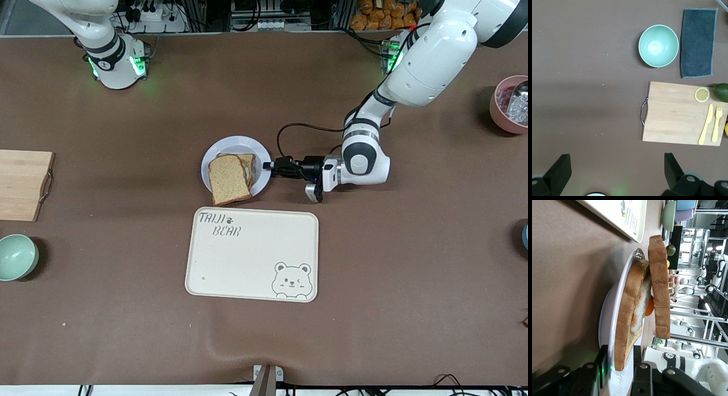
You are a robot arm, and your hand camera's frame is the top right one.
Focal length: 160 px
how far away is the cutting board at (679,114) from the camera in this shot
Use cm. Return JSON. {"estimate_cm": 61.8}
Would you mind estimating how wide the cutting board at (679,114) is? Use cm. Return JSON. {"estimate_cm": 32.8}
